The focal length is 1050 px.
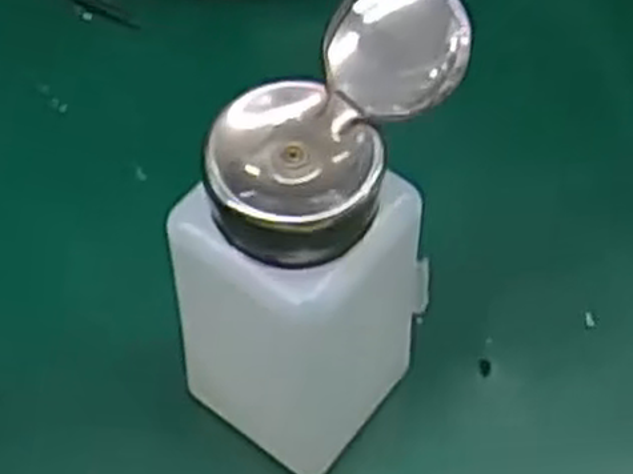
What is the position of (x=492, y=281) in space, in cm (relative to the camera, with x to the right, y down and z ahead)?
(5.9, 1.5, 35.4)

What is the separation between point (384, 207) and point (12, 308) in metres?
0.168

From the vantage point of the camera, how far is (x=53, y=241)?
14.77 inches

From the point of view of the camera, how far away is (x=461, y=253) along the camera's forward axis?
35.9cm

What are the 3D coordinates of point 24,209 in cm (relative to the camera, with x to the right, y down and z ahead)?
(-10.5, -1.0, 38.0)

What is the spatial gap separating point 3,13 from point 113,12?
4.4 cm

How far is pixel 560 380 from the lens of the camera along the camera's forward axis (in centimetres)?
33.6

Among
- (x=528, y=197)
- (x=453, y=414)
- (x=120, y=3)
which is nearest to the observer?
(x=453, y=414)

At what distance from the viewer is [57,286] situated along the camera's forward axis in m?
0.367

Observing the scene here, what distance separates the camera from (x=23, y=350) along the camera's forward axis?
35.4 cm

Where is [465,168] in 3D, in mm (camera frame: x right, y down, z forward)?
(53, -24, 371)

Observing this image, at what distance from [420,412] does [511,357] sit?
0.036 metres

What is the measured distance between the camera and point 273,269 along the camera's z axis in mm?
241

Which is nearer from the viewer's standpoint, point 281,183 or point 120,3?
point 281,183

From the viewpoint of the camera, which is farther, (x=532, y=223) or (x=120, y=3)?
(x=120, y=3)

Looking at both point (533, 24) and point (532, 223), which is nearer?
point (532, 223)

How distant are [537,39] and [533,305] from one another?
0.109 meters

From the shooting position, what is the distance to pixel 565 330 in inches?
13.58

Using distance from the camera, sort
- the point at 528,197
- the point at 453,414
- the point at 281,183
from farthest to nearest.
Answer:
the point at 528,197, the point at 453,414, the point at 281,183

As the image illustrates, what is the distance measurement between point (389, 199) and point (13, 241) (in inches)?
6.90

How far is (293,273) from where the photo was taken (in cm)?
24.2

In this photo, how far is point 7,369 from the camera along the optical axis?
34.9cm

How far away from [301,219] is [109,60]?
0.203m
